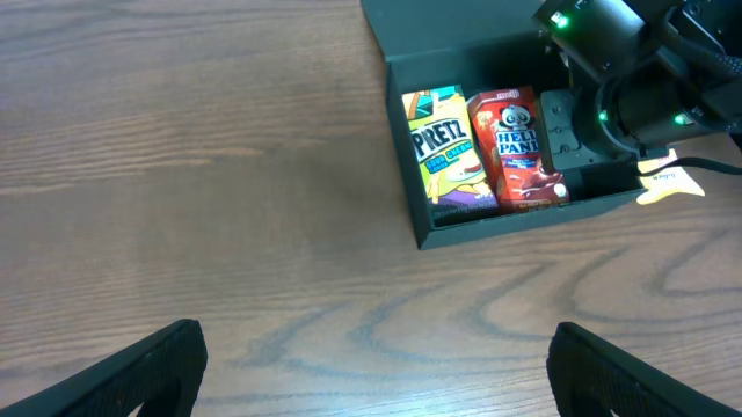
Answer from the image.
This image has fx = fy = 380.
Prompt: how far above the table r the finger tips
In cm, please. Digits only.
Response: 29.0

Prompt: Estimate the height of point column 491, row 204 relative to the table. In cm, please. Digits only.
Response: 3.3

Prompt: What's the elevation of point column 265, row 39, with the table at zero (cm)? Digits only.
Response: 0.0

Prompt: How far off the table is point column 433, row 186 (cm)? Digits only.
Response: 3.3

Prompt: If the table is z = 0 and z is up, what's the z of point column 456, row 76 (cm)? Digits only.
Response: 3.7

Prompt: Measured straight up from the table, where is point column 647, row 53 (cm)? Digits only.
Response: 22.5

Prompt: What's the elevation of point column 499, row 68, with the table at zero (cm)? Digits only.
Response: 4.1

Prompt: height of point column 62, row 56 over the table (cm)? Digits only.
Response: 0.0

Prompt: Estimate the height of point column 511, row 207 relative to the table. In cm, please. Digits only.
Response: 4.4

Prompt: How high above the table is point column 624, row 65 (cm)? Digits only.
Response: 21.5

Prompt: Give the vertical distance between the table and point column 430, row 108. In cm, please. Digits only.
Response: 3.2

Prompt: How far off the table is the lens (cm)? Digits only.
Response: 39.1

